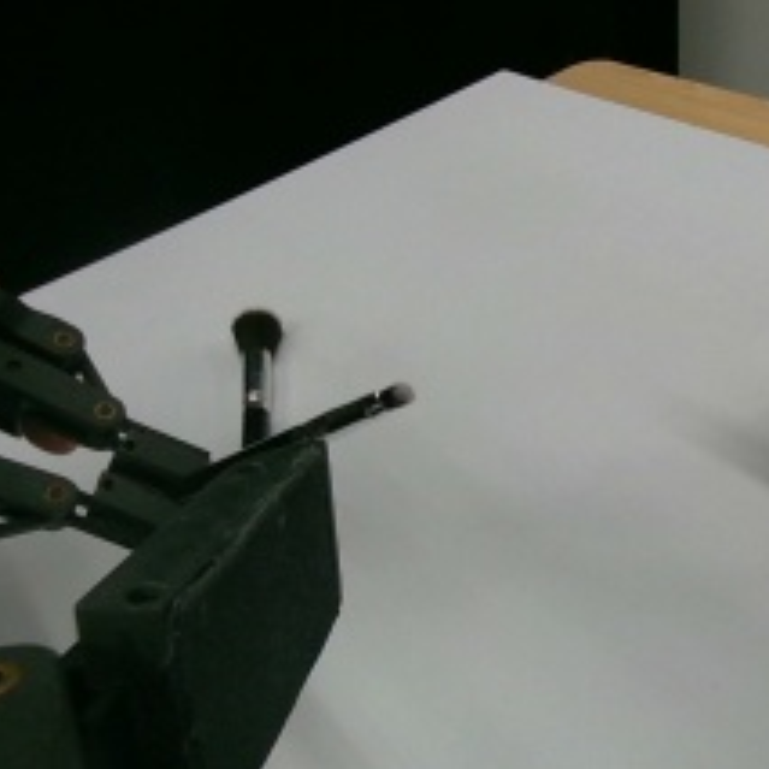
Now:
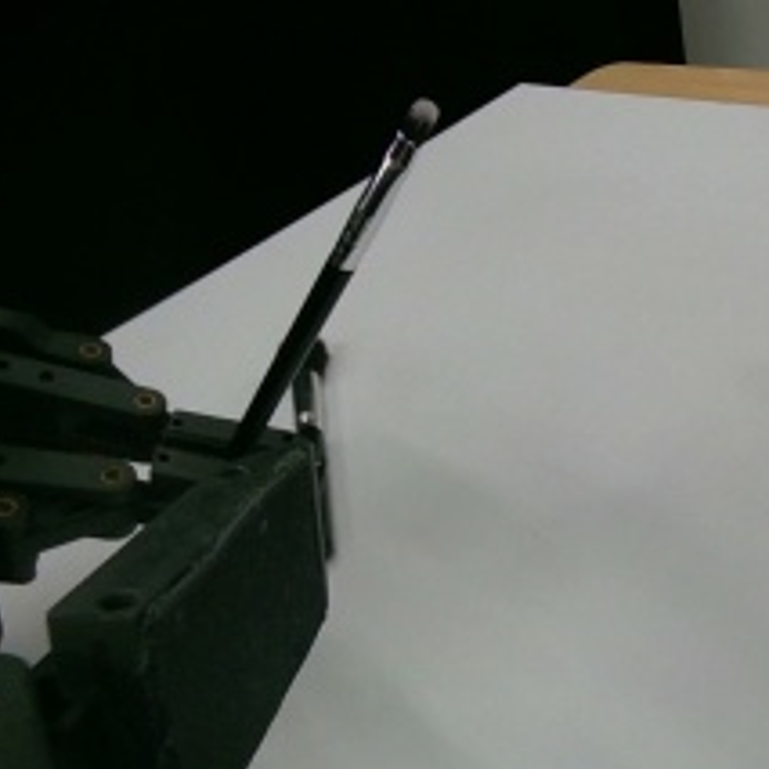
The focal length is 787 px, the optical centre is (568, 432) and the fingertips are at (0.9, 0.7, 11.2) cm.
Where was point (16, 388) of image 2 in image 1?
out of view
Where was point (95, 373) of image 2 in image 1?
[62, 369]
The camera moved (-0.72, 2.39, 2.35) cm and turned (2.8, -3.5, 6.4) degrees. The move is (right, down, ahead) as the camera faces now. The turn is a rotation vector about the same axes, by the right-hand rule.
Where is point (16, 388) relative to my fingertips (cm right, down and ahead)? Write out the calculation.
Match in image 1: out of view, so can't triangulate
Estimated depth ~ 18.8 cm
Right of the camera = (x - centre x) * depth / focal length = (16 - 568) * 18.8 / 787 = -13.2 cm
Down from the camera = (y - centre y) * depth / focal length = (388 - 432) * 18.8 / 787 = -1.1 cm
From the fingertips = (right, down, depth) - fingertips = (-13.2, -1.1, 18.8) - (0.9, 0.7, 11.2) = (-14.1, -1.8, 7.6) cm
Between the fingers? no
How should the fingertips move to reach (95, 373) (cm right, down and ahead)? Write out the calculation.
Match in image 1: (62, 369)
Lens distortion: small
Corrected for the turn = (62, 369) rotated by (-2.8, 3.5, -6.4) degrees = (126, 461)
Shift in y = 461 - 373 = 88 px
Pixels from centre = 461 - 432 = 29 px
Depth = (focal length * move down - pixels from centre * move ahead) / shift = (787 * 2.39 - 29 * 2.35) / 88 = (1880.93 - 68.15) / 88 = 1812.78 / 88 = 20.6 cm
Right of the camera = (x - centre x) * depth / focal length = (95 - 568) * 20.6 / 787 = -12.4 cm
Down from the camera = (y - centre y) * depth / focal length = (373 - 432) * 20.6 / 787 = -1.5 cm
From the fingertips = (right, down, depth) - fingertips = (-12.4, -1.5, 20.6) - (0.9, 0.7, 11.2) = (-13.3, -2.2, 9.4) cm
Between the fingers? no
